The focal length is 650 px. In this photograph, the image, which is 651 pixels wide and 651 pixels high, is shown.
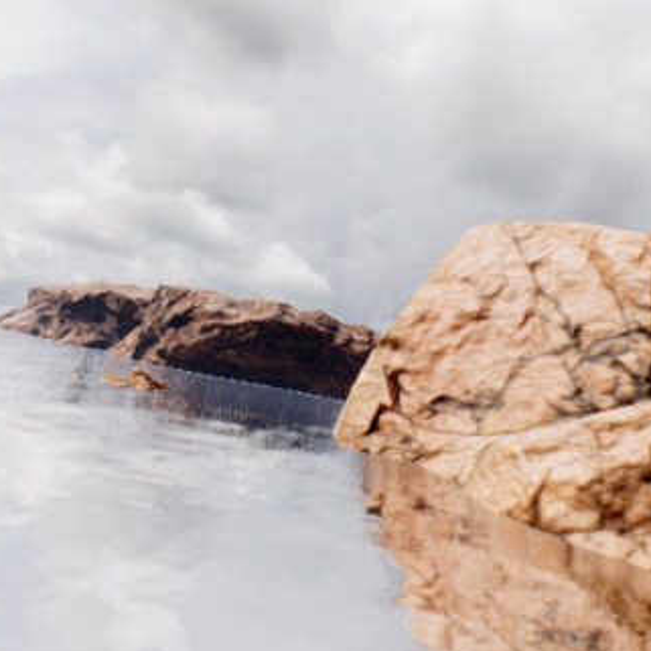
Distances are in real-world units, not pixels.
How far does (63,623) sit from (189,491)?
54.4 ft

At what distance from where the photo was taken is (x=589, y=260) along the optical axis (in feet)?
236

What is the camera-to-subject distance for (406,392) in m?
72.2

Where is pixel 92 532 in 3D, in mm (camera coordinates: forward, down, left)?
(26047, 7726, 9091)

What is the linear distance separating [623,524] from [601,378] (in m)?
26.4

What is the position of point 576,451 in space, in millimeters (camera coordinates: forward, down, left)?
(46685, 7713, -16248)

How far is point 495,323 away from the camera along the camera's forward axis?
242 feet

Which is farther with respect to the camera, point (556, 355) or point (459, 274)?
point (459, 274)

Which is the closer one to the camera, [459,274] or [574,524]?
[574,524]

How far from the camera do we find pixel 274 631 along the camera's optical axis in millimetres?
21086

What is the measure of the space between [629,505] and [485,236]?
4374 centimetres

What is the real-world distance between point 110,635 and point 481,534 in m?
25.3

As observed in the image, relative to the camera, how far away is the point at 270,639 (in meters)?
20.5

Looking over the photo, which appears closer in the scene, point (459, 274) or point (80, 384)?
point (80, 384)

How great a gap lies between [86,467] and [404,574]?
17.3 metres

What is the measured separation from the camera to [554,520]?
143 feet

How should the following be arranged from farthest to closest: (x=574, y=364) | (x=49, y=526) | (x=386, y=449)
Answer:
(x=574, y=364)
(x=386, y=449)
(x=49, y=526)

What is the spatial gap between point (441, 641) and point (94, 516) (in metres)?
14.2

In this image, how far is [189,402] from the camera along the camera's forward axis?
74.0m

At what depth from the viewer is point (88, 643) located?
17.9m

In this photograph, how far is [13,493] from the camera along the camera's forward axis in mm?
28509

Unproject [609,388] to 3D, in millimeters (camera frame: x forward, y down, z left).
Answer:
(65317, 5129, -26070)

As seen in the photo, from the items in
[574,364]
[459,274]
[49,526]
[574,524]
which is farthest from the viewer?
[459,274]
